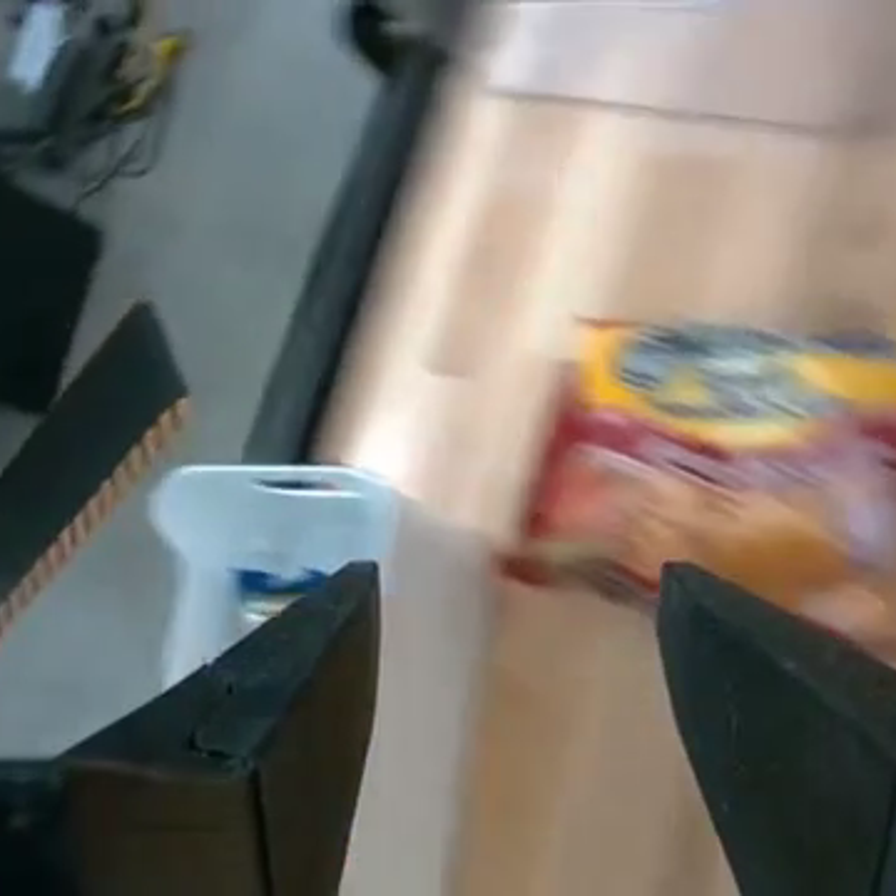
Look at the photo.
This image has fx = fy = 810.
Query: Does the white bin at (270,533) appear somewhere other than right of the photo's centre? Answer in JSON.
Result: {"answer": "yes"}
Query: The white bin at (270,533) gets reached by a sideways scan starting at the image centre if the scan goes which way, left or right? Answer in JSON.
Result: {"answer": "left"}
